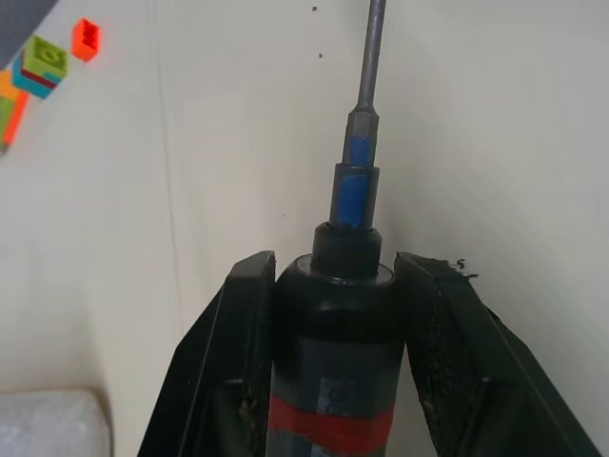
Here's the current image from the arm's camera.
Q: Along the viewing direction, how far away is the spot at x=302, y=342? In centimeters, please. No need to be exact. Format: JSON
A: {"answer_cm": 8}
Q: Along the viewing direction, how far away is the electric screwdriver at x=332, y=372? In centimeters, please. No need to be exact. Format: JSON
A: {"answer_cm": 8}
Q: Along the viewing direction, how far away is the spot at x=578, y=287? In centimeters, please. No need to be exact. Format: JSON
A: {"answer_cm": 11}
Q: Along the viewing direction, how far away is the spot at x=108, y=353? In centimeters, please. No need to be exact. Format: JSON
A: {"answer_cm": 24}
